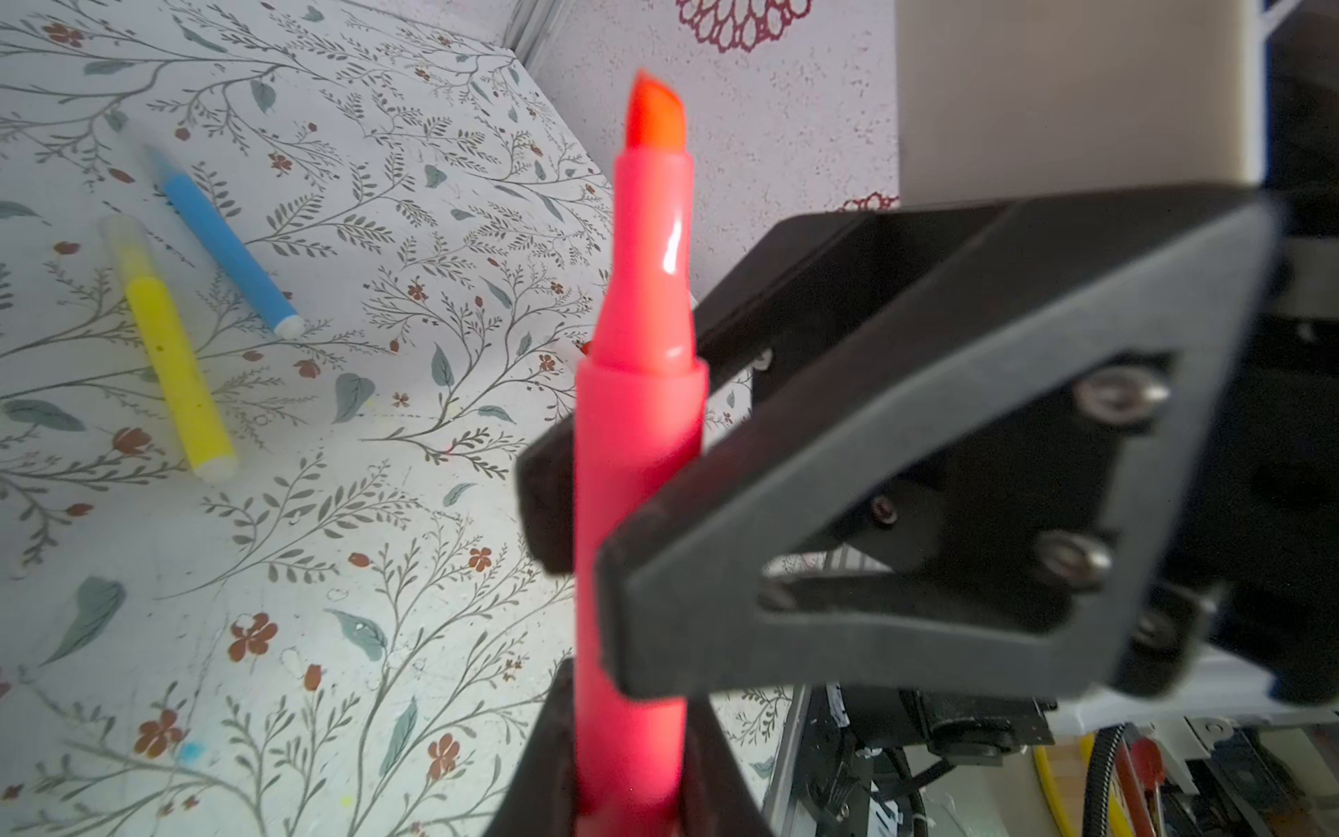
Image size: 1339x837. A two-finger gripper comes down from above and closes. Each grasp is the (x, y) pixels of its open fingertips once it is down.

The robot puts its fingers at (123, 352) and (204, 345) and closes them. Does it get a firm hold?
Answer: Yes

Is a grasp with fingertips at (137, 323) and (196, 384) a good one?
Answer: No

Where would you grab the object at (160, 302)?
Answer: [[106, 345], [211, 337]]

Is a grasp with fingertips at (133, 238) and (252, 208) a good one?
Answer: No

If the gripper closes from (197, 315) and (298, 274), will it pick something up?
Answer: Yes

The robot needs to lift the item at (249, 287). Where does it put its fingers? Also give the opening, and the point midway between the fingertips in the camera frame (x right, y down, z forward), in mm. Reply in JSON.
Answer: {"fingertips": [[172, 244], [247, 236]], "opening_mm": 35, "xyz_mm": [-230, -90, 258]}

